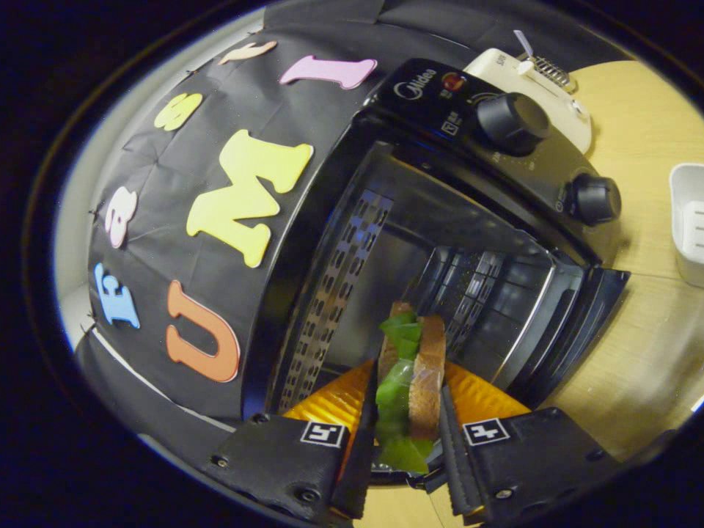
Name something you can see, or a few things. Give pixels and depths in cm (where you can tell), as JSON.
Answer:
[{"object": "sandwich", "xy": [410, 381], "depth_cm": 9.5}, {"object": "open oven", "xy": [452, 242]}]

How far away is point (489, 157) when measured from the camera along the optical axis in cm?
7.2

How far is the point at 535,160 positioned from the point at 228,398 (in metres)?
0.92

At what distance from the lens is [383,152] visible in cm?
8.5

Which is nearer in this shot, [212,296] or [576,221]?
[576,221]

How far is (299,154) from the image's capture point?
0.50m

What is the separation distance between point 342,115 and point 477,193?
21.39 inches

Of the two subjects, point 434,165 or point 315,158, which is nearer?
point 434,165

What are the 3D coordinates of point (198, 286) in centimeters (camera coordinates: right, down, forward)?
(-43.6, 6.5, 55.2)

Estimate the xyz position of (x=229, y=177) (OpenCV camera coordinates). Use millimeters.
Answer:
(-340, -255, 527)

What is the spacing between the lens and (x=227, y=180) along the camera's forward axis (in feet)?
1.74

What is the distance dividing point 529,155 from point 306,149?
530 millimetres

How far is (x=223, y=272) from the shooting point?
1.781 ft

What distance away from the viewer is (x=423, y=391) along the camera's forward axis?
3.49 inches

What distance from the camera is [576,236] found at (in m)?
0.08

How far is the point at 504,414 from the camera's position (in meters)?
0.06

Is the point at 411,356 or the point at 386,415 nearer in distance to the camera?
the point at 386,415

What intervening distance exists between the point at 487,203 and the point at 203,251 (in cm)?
65.3
